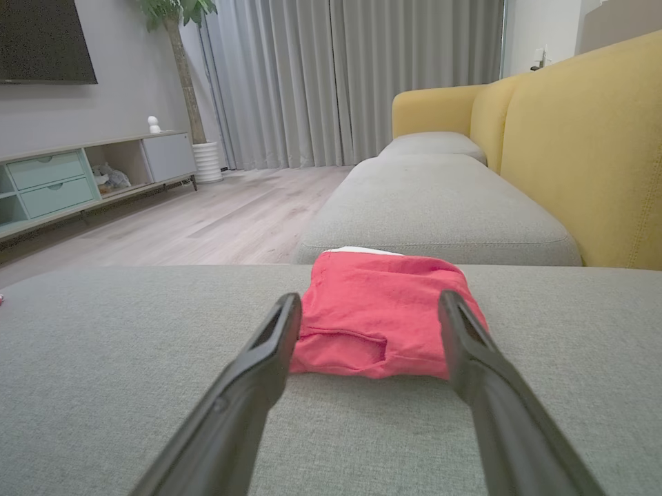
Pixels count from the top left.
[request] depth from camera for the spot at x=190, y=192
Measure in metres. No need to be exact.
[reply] 3.12 metres
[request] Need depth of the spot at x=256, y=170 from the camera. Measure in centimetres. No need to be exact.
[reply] 397 centimetres
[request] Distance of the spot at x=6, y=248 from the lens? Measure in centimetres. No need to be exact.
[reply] 210 centimetres
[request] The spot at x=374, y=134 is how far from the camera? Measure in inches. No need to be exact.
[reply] 143 inches
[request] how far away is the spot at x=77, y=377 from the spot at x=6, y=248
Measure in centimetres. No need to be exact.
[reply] 246 centimetres
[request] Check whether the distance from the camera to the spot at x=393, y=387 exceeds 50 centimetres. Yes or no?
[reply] No
